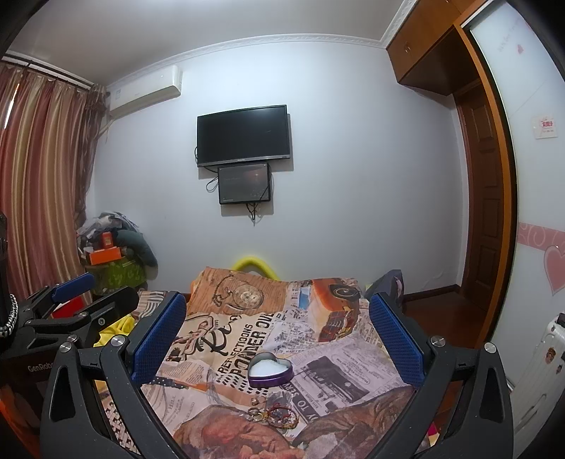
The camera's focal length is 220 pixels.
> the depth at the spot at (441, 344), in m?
0.063 m
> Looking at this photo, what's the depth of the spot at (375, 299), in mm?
110 mm
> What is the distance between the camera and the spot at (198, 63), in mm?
1512 mm
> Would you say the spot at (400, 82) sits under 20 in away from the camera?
No
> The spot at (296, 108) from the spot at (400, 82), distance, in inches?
42.2 in
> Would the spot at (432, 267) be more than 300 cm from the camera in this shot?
No
